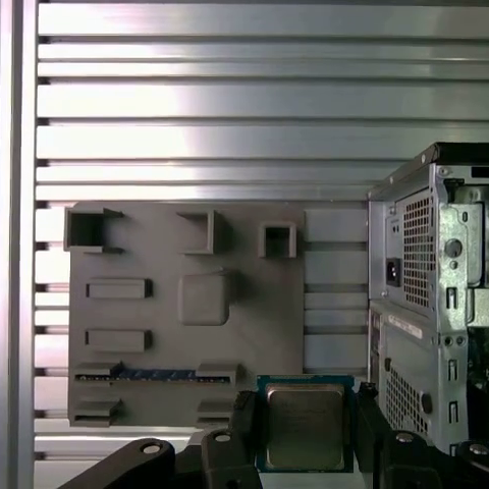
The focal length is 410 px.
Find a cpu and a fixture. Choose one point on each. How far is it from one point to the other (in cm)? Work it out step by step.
Cpu: at (304, 424), depth ≈ 15.2 cm
Fixture: at (185, 307), depth ≈ 23.7 cm
Difference in the image plane ≈ 7.2 cm
Depth difference = 23.7 − 15.2 = 8.5 cm
Total distance = √(difference in the image plane² + depth difference²) = √(7.2² + 8.5²) = 11.1 cm
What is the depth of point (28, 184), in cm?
38.4
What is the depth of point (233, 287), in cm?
37.0
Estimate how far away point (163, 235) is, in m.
0.38
